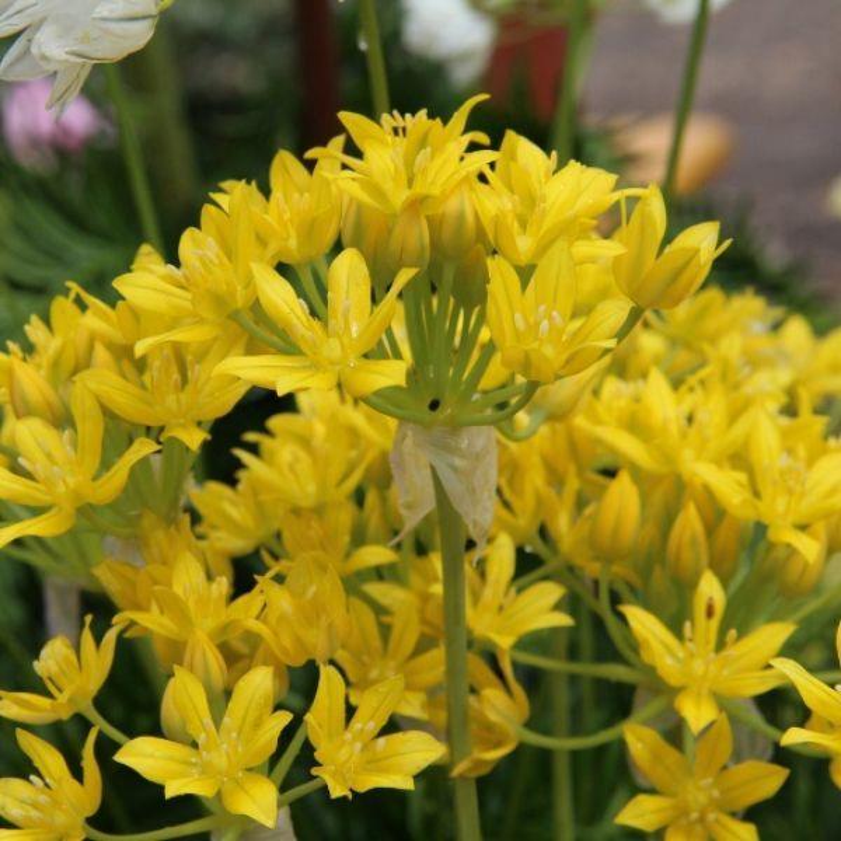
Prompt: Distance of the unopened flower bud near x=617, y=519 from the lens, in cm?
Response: 34.6 cm or so.

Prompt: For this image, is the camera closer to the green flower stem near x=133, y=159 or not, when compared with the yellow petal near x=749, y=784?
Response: No.

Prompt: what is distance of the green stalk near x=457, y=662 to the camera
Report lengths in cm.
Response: Around 33.4 cm.

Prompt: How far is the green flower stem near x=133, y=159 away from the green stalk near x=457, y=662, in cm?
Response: My estimate is 12.9 cm.

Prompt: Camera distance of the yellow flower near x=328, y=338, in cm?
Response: It's 31.6 cm away.

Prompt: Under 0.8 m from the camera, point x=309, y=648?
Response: Yes.

